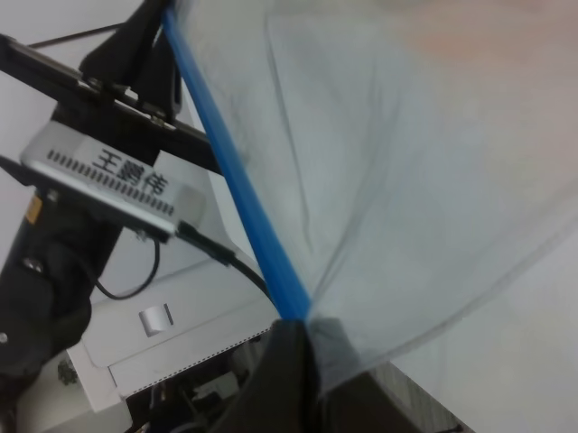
Find the distance between the spot at pixel (94, 380) and the spot at pixel (290, 395).
A) 2.96 m
B) 1.33 m
C) 1.99 m
B
depth from camera for the spot at pixel (105, 387)
A) 1.31 m
B) 2.05 m
A
Range to the spot at pixel (290, 395)?
A) 0.01 m
B) 0.02 m
C) 0.09 m
D) 0.04 m
C
